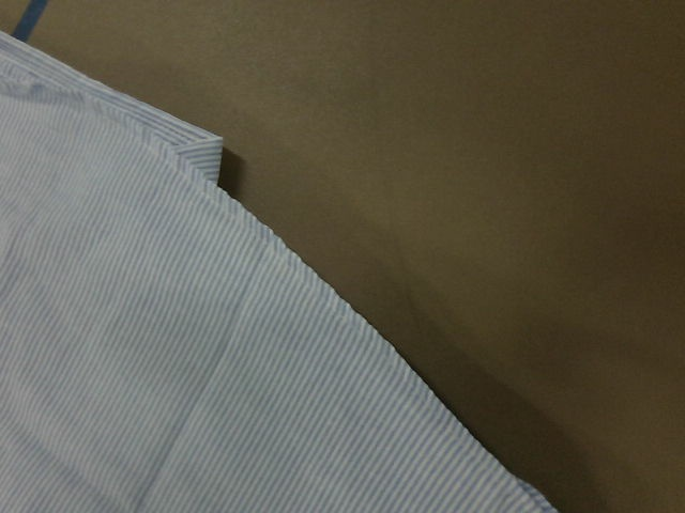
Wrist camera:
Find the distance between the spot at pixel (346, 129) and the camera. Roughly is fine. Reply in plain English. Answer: Along the camera's viewing axis, the spot at pixel (346, 129) is 0.20 m out.
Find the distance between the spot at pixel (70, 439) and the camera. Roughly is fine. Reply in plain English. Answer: Along the camera's viewing axis, the spot at pixel (70, 439) is 0.20 m out.
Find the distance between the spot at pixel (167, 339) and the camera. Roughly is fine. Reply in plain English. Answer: Along the camera's viewing axis, the spot at pixel (167, 339) is 0.20 m out.
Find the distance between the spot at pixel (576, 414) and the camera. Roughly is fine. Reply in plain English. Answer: Along the camera's viewing axis, the spot at pixel (576, 414) is 0.17 m out.
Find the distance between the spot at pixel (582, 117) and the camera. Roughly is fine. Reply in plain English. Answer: Along the camera's viewing axis, the spot at pixel (582, 117) is 0.18 m out.
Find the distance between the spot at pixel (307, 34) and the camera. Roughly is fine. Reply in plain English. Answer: Along the camera's viewing axis, the spot at pixel (307, 34) is 0.21 m out.
